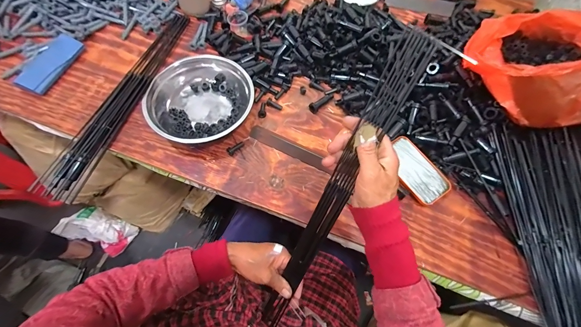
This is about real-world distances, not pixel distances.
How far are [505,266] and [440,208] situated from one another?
0.144 m

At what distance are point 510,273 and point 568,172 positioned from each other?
0.234 meters

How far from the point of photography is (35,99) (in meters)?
0.605

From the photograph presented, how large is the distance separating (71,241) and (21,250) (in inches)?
8.34

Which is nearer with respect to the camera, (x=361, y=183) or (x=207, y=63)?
(x=361, y=183)

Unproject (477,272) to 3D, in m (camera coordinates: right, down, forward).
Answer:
(0.339, 0.198, 0.480)

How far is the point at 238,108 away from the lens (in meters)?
0.601

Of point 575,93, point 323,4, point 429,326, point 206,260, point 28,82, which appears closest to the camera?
point 429,326

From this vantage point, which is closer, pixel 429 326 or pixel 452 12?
pixel 429 326

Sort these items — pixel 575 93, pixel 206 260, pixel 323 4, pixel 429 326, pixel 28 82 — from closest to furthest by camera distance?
pixel 429 326 → pixel 206 260 → pixel 575 93 → pixel 28 82 → pixel 323 4

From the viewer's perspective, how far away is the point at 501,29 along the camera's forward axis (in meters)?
0.555

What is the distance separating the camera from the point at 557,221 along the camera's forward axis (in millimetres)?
491

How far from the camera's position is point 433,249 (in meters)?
0.489

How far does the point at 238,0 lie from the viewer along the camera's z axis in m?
0.727

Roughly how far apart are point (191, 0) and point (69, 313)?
743 mm

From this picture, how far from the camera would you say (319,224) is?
40.6cm

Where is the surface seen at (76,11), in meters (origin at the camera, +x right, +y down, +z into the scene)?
(-0.577, -0.408, 0.712)

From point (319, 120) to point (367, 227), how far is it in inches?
12.96

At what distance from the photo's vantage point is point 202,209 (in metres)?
1.168

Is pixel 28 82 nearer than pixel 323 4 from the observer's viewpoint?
Yes

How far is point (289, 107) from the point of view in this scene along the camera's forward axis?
62.1cm

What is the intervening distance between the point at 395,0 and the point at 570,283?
0.776 meters

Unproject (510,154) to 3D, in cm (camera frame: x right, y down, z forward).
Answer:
(46.6, -1.9, 56.0)
